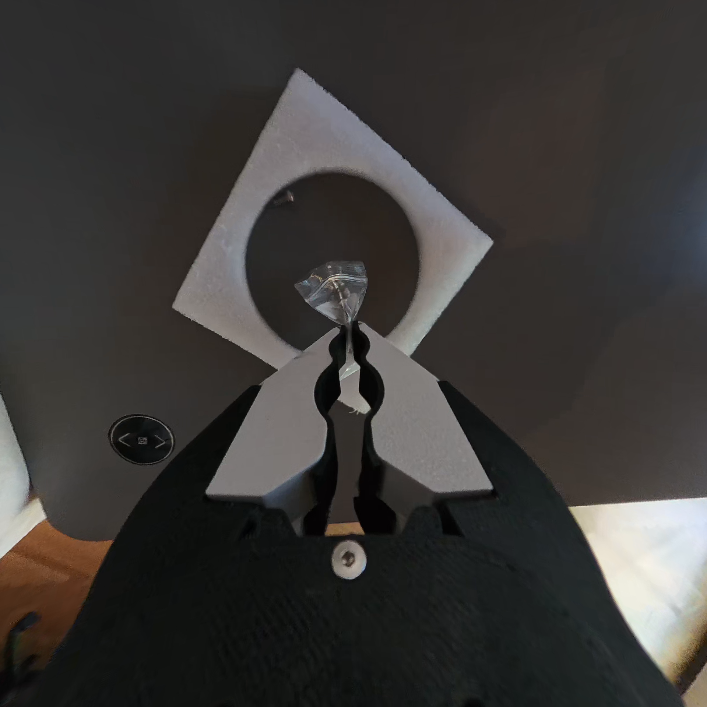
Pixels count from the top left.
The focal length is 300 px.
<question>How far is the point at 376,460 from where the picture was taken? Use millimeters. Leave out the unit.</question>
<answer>72</answer>
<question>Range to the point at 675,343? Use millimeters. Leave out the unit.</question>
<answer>203</answer>
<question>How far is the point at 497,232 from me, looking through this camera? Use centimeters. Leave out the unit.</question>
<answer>16.3</answer>
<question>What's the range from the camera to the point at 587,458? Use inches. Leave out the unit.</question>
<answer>8.9</answer>
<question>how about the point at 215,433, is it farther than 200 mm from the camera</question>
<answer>No.</answer>
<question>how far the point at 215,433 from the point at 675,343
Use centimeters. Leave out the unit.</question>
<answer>28.6</answer>
